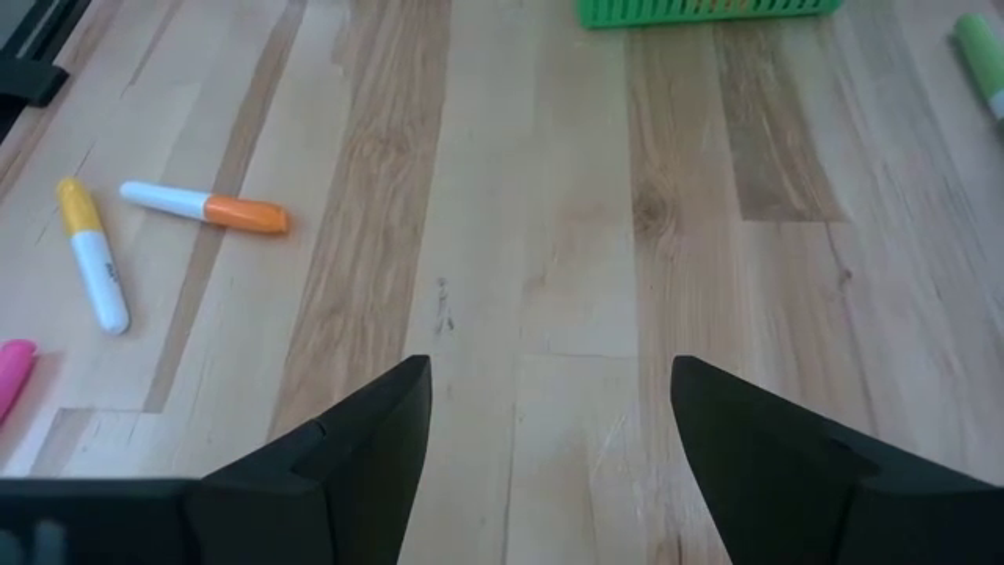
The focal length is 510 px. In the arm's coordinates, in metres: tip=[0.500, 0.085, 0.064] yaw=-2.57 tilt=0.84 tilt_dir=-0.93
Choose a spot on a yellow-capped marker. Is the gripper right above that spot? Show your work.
Yellow-capped marker: at (82, 220)
Spot straight below the gripper: (549, 436)
Gap right in the image ≈ -0.198 m
Gap up in the image ≈ 0.091 m
Image right, in the arm's axes = (cos(yaw), sin(yaw)) = (cos(-2.57), sin(-2.57)) = (-0.841, -0.541)
Image up, in the arm's axes = (-sin(yaw), cos(yaw)) = (0.541, -0.841)
Move = gap right * image right + gap up * image up = -0.198 * (-0.841, -0.541) + 0.091 * (0.541, -0.841) = (0.216, 0.031) m
New position = tip + move = (0.500, 0.085) + (0.216, 0.031) = (0.716, 0.116) m
Length of the move = sqrt(0.216^2 + 0.031^2) = 0.218 m
Lined up (within 0.02 m)? 0.218 >= 0.02, so no
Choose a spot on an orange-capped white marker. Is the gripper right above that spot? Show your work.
Orange-capped white marker: at (245, 214)
Spot straight below the gripper: (549, 436)
Gap right in the image ≈ -0.125 m
Gap up in the image ≈ 0.091 m
Image right, in the arm's axes = (cos(yaw), sin(yaw)) = (cos(-2.57), sin(-2.57)) = (-0.841, -0.541)
Image up, in the arm's axes = (-sin(yaw), cos(yaw)) = (0.541, -0.841)
Move = gap right * image right + gap up * image up = -0.125 * (-0.841, -0.541) + 0.091 * (0.541, -0.841) = (0.154, -0.009) m
New position = tip + move = (0.500, 0.085) + (0.154, -0.009) = (0.654, 0.076) m
Length of the move = sqrt(0.154^2 + (-0.009)^2) = 0.154 m
Lined up (within 0.02 m)? 0.154 >= 0.02, so no
